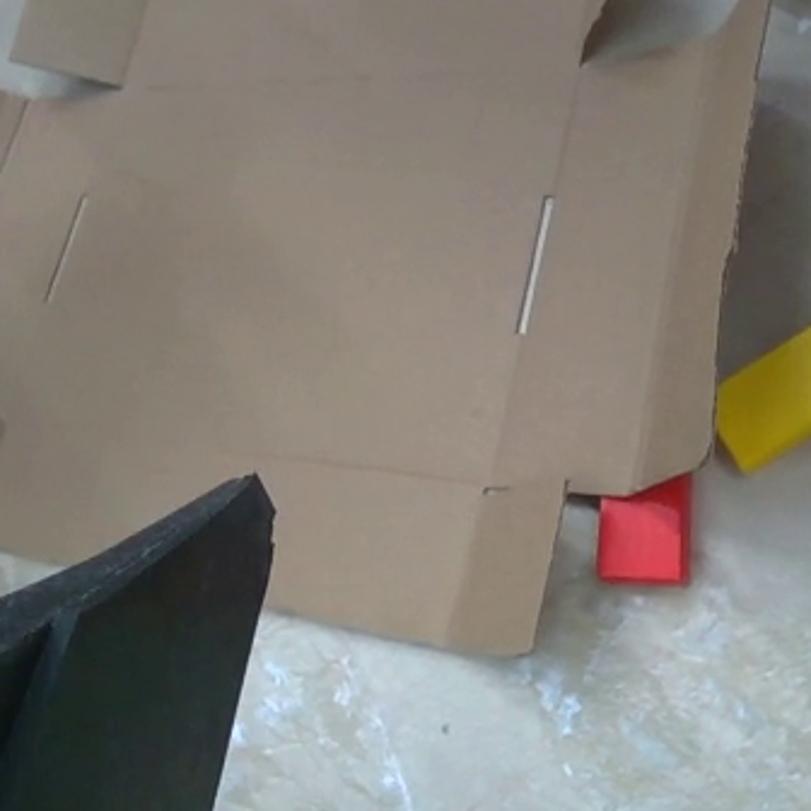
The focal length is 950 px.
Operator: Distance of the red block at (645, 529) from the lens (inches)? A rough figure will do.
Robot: 12 in
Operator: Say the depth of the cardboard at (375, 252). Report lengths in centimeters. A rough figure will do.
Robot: 40 cm
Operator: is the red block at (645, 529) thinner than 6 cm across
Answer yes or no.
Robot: yes
